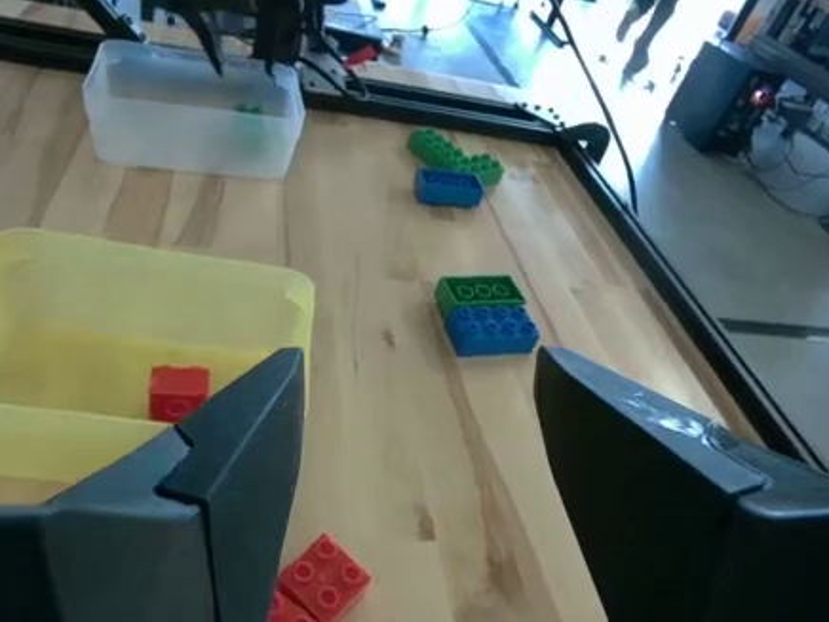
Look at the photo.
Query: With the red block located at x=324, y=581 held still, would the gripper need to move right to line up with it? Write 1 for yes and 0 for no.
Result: 0
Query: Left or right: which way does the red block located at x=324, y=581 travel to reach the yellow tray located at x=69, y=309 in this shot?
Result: left
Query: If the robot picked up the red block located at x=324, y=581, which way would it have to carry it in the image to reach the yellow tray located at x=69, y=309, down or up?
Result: up
